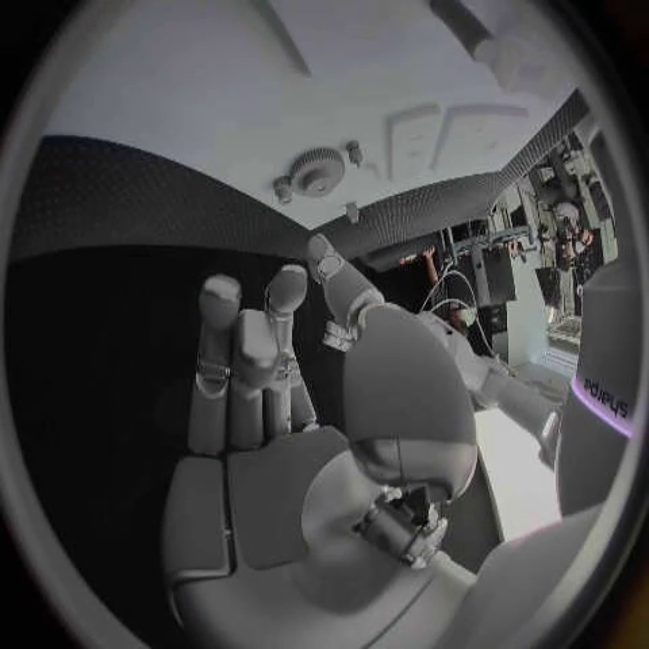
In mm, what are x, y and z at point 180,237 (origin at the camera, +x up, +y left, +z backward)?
(99, 199, -205)

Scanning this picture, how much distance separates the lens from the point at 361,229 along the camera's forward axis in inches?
16.82

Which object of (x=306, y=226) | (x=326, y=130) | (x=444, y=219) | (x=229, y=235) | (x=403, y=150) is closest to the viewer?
(x=326, y=130)

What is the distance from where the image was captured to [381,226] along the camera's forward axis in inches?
17.32

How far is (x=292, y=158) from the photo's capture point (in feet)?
0.49

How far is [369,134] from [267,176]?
11.0cm

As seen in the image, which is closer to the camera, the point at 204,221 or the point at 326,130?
the point at 326,130

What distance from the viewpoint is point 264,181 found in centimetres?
17.1

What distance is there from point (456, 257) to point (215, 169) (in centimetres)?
135.1

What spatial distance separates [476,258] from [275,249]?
131.4cm

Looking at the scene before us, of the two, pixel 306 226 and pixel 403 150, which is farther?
pixel 306 226

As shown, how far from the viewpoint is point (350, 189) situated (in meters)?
0.24

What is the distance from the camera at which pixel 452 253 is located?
1.01m

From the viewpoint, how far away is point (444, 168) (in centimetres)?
19.4

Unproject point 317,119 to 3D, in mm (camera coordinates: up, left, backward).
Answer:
(132, 2, -112)

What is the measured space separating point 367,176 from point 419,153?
7.3 centimetres

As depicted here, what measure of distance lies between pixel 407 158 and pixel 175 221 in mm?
288

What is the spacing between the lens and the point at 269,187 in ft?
0.60

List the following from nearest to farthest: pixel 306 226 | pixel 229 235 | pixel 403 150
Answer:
pixel 403 150 < pixel 229 235 < pixel 306 226

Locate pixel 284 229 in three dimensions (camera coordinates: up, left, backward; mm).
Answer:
(142, 65, -321)

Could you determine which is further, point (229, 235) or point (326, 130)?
point (229, 235)

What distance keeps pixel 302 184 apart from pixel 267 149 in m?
0.05

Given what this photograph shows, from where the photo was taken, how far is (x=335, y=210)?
29.1 centimetres
